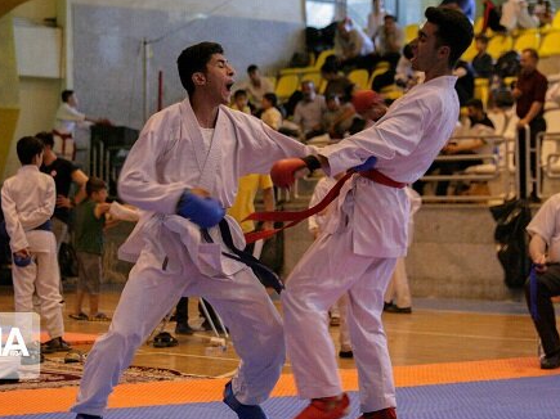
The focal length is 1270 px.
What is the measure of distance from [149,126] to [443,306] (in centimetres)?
872

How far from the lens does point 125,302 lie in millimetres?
4986

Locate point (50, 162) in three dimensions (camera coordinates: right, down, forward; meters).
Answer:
(-1.80, -0.37, 9.97)

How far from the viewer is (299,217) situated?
17.7ft

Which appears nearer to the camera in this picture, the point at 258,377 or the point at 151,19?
the point at 258,377

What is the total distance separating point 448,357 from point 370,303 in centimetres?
363

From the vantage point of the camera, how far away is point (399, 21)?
23076 mm

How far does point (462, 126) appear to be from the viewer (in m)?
14.9

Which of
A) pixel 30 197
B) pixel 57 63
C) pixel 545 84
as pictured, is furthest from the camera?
pixel 57 63

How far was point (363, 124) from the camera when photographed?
11118 mm

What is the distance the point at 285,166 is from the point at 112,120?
15.2 meters

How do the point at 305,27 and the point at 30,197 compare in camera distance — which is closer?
the point at 30,197

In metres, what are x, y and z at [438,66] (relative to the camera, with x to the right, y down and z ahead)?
(0.67, -0.61, 5.37)

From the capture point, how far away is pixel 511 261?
13758mm

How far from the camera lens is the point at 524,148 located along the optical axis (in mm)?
13770

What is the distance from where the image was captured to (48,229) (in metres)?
8.87

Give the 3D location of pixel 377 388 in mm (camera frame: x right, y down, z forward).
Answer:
(396, 727, 5139)

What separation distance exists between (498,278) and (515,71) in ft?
11.4

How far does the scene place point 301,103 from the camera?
17710 mm

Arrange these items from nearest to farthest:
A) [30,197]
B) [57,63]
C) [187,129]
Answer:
[187,129]
[30,197]
[57,63]

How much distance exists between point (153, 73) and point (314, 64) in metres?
2.84

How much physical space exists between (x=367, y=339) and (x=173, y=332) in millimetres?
5153

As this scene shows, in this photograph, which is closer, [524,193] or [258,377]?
[258,377]
